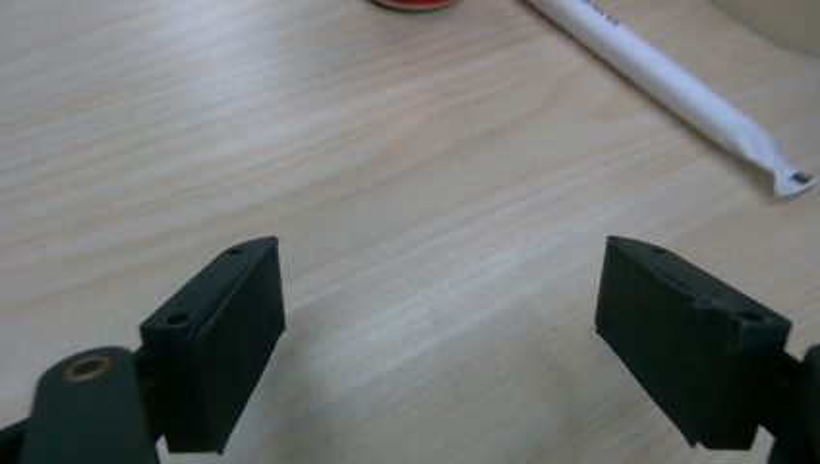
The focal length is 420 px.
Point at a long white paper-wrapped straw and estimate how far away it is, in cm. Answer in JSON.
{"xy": [598, 31], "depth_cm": 17.2}
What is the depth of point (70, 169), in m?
0.135
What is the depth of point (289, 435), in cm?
10.1
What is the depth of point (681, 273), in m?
0.076
